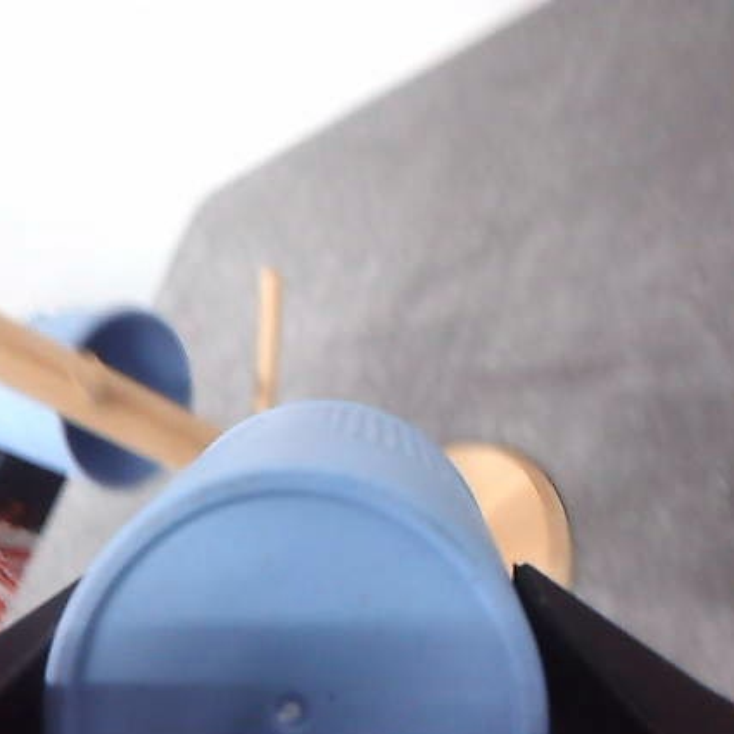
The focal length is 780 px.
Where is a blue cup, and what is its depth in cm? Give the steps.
Pixel: (297, 646)
Opposite edges: (63, 615), (524, 615)
Apparent size = 524 − 63 = 461 px
Actual size ≈ 5.1 cm
Depth = focal length × actual size ÷ apparent size = 780 × 5.1 ÷ 461 = 8.6 cm
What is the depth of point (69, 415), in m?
0.31
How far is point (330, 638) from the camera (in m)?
0.08
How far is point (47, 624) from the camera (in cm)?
10.5
